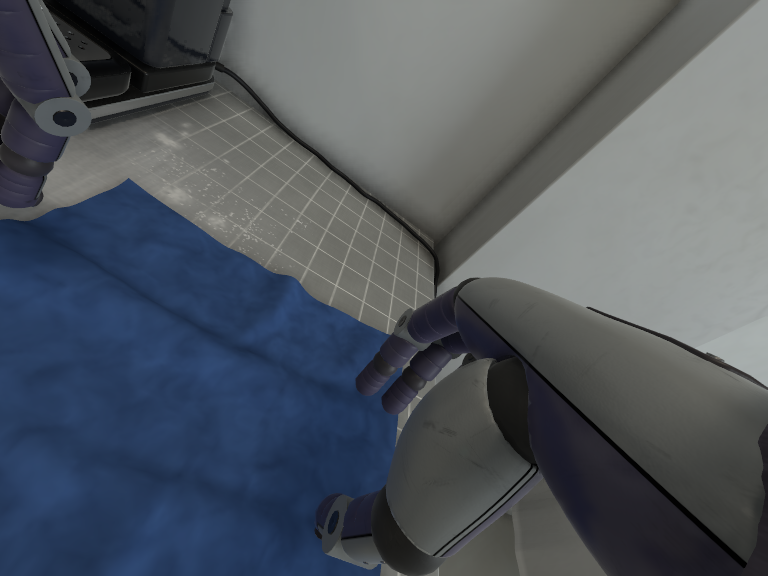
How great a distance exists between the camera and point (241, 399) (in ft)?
0.716

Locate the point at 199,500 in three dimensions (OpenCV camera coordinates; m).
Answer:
(-0.095, 0.110, 0.170)

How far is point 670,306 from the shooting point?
0.488 meters

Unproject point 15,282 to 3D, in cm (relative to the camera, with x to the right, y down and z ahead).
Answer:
(-20.3, -0.3, 18.1)

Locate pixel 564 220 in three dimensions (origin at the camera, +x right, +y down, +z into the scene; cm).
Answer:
(23.3, -8.7, 42.5)

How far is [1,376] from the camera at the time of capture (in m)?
0.158

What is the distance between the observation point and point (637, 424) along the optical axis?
50mm

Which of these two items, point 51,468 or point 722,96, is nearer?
point 51,468

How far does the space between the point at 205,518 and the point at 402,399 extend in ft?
0.384

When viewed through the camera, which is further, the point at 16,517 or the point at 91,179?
the point at 91,179

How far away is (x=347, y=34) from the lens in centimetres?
43.0

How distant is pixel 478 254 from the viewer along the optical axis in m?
0.469

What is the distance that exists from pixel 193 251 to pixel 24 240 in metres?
0.094

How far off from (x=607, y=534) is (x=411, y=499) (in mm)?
46

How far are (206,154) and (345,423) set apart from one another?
318 mm

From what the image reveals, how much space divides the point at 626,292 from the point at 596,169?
20.5cm

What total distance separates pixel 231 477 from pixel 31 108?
0.626 feet

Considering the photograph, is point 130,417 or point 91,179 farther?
point 91,179

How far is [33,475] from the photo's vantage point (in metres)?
0.143

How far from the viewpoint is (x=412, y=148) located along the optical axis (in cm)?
50.9

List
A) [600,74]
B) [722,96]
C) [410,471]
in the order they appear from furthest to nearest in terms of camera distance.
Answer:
1. [600,74]
2. [722,96]
3. [410,471]

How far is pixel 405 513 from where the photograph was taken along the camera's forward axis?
0.085 m

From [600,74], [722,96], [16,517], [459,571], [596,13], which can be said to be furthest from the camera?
[459,571]
